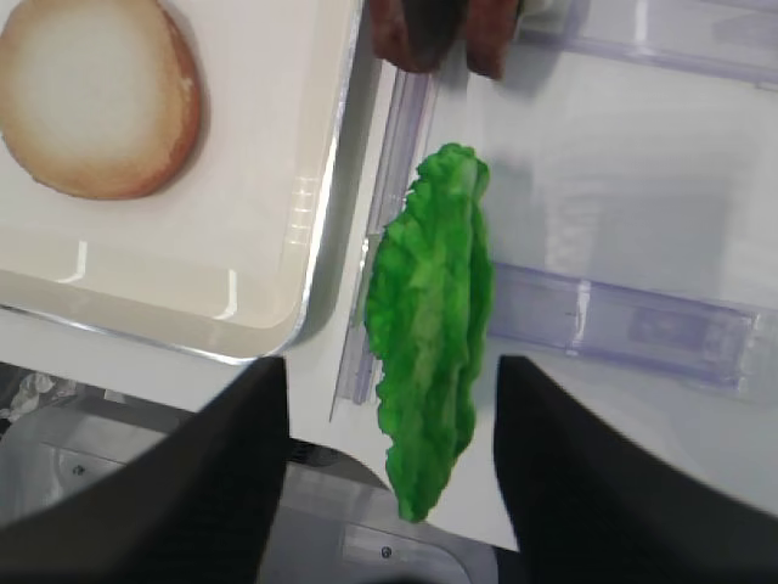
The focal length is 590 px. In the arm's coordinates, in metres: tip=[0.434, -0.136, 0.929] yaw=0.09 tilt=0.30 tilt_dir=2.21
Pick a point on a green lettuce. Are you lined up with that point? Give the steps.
Green lettuce: at (428, 316)
Going straight down, the gripper lands at: (421, 330)
Offset right in the picture ≈ 0.002 m
Offset up in the picture ≈ 0.004 m
Picture right, in the arm's axes = (cos(yaw), sin(yaw)) = (cos(0.09), sin(0.09)) = (0.996, 0.090)
Picture up, in the arm's axes = (-sin(yaw), cos(yaw)) = (-0.090, 0.996)
Move = offset right · picture right + offset up · picture up = 0.002 · (0.996, 0.090) + 0.004 · (-0.090, 0.996) = (0.002, 0.004) m
Target = tip + move = (0.434, -0.136) + (0.002, 0.004) = (0.436, -0.132) m
Distance to move = √(0.002² + 0.004²) = 0.004 m
Lined up (within 0.02 m)? 0.004 < 0.02, so yes
